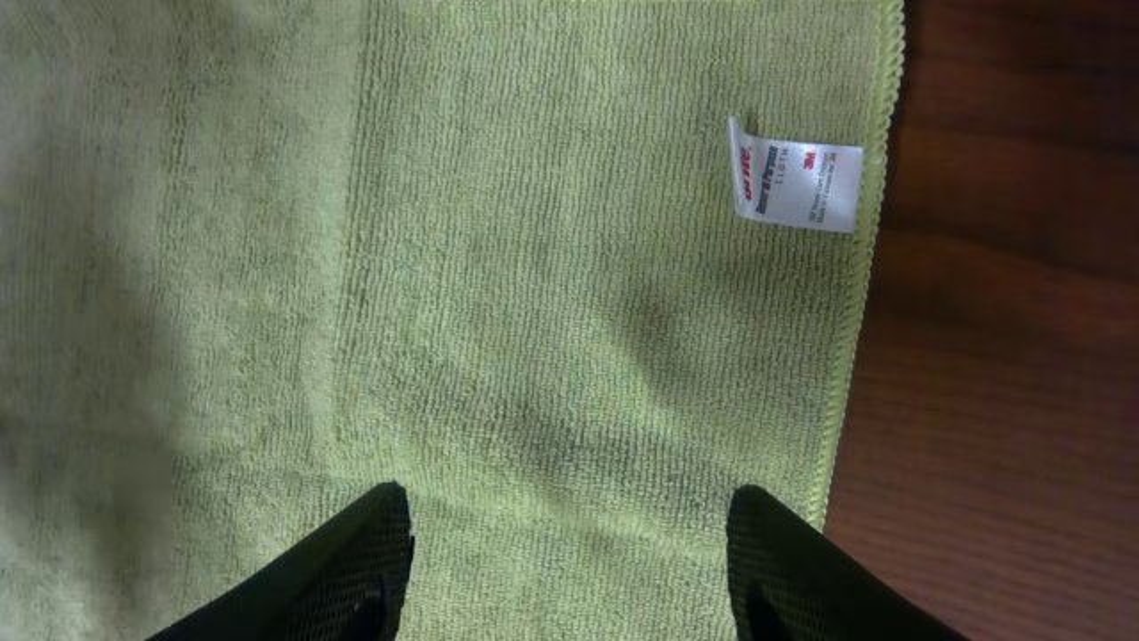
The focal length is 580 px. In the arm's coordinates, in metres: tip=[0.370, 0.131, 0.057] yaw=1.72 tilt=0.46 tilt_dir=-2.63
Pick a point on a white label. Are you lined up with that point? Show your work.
White label: pixel (796, 178)
Where the gripper would land: (607, 442)
Error right in the image ~ 0.049 m
Error up in the image ~ 0.070 m
Image right, in the arm's axes = (cos(yaw), sin(yaw)) = (cos(1.72), sin(1.72)) = (-0.149, 0.989)
Image up, in the arm's axes = (-sin(yaw), cos(yaw)) = (-0.989, -0.149)
Move = error right * image right + error up * image up = 0.049 * (-0.149, 0.989) + 0.070 * (-0.989, -0.149) = (-0.077, 0.038) m
Goal = tip + move = (0.370, 0.131) + (-0.077, 0.038) = (0.293, 0.169) m
Length of the move = sqrt((-0.077)**2 + 0.038**2) = 0.086 m
Lined up (within 0.02 m)? 0.086 >= 0.02, so no
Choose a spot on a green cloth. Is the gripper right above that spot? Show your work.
Green cloth: pixel (385, 264)
Where the gripper would land: (607, 442)
Error right in the image ~ -0.066 m
Error up in the image ~ 0.050 m
Image right, in the arm's axes = (cos(yaw), sin(yaw)) = (cos(1.72), sin(1.72)) = (-0.149, 0.989)
Image up, in the arm's axes = (-sin(yaw), cos(yaw)) = (-0.989, -0.149)
Move = error right * image right + error up * image up = -0.066 * (-0.149, 0.989) + 0.050 * (-0.989, -0.149) = (-0.040, -0.073) m
Goal = tip + move = (0.370, 0.131) + (-0.040, -0.073) = (0.330, 0.058) m
Length of the move = sqrt((-0.040)**2 + (-0.073)**2) = 0.083 m
Lined up (within 0.02 m)? 0.083 >= 0.02, so no
